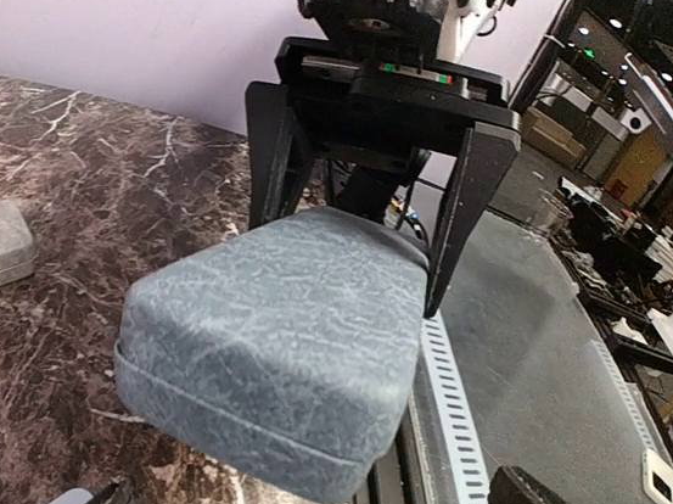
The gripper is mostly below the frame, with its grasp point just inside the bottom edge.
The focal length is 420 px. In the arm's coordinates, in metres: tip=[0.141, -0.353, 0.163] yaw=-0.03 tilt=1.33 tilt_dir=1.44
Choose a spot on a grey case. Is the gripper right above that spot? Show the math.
Grey case: at (267, 350)
Spot straight below the gripper: (322, 500)
Offset right in the picture: about -0.025 m
Offset up in the picture: about 0.012 m
Picture right, in the arm's axes = (cos(yaw), sin(yaw)) = (cos(-0.03), sin(-0.03)) = (1.000, -0.030)
Picture up, in the arm's axes = (-sin(yaw), cos(yaw)) = (0.030, 1.000)
Move = offset right * picture right + offset up * picture up = -0.025 * (1.000, -0.030) + 0.012 * (0.030, 1.000) = (-0.025, 0.013) m
Goal = tip + move = (0.141, -0.353) + (-0.025, 0.013) = (0.116, -0.340) m
Distance to move = sqrt((-0.025)^2 + 0.013^2) = 0.028 m
Lined up (within 0.02 m)? 0.028 >= 0.02, so no
